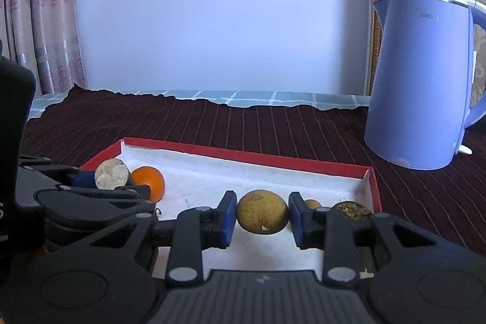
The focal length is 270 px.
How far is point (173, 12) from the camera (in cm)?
85.2
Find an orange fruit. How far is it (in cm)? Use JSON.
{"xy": [145, 175], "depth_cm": 26.2}
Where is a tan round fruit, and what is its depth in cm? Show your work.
Position in the image: (262, 212)
Edge pixels: (262, 189), (262, 234)
Size in the image = 234 - 189 = 45 px
True size ~ 2.3 cm
Depth = focal length * true size / size in the image = 270 * 2.3 / 45 = 13.8 cm
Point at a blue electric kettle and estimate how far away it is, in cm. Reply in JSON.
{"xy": [419, 116], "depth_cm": 30.5}
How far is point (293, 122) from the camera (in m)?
0.460
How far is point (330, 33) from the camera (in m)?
0.745
